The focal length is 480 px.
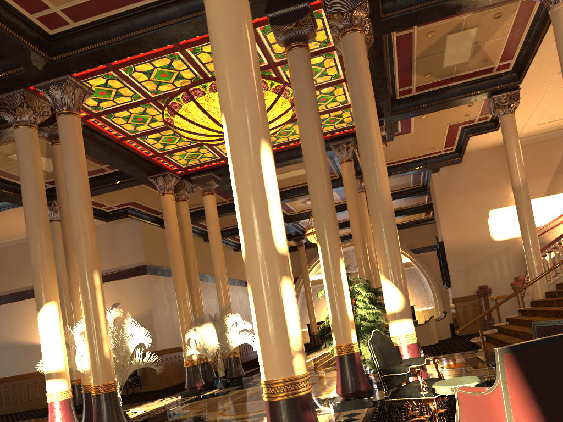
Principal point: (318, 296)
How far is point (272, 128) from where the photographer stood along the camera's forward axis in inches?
418

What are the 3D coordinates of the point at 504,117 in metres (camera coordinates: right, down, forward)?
(4.35, -4.26, 11.38)

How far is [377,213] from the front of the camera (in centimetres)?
675

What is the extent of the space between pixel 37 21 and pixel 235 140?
5.44 meters

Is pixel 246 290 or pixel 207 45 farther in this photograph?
pixel 246 290

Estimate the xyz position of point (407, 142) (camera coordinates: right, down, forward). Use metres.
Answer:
(2.60, -4.63, 14.37)

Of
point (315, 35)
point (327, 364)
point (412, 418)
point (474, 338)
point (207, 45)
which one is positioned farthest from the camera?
point (327, 364)

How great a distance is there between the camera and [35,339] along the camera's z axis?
17.4m

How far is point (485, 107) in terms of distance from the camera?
1276cm

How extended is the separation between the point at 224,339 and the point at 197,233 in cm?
919

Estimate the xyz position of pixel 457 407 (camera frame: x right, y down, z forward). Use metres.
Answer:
(1.04, 0.83, 3.56)

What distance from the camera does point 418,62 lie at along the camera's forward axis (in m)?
9.82

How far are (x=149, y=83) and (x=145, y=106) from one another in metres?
0.86

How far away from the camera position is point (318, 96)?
10466mm

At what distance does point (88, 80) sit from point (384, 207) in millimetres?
5851

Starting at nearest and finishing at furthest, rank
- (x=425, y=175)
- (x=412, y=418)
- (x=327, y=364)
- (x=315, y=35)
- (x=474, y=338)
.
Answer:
(x=412, y=418)
(x=315, y=35)
(x=474, y=338)
(x=327, y=364)
(x=425, y=175)

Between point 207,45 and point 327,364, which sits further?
point 327,364

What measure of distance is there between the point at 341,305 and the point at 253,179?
11.6 feet

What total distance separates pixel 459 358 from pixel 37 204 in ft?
28.2

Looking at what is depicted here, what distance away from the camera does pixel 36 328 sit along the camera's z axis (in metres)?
17.4

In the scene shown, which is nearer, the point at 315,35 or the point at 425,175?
the point at 315,35

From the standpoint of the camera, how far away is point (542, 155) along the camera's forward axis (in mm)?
16279

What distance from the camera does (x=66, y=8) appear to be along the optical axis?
6645 millimetres
